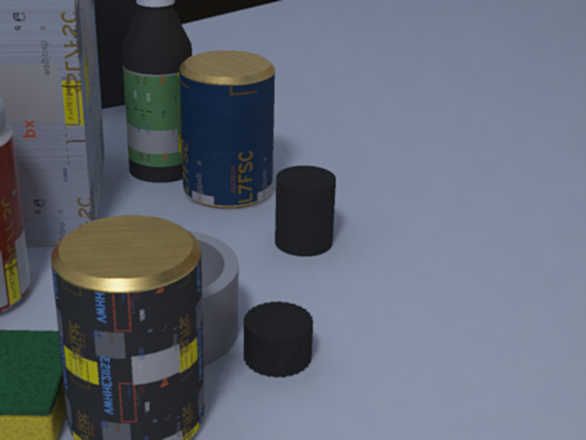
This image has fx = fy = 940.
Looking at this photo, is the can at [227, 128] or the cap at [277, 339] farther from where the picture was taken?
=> The can.
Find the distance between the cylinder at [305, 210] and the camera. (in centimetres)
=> Approximately 66.7cm.
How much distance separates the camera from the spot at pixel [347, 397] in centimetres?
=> It's 54.1cm away.
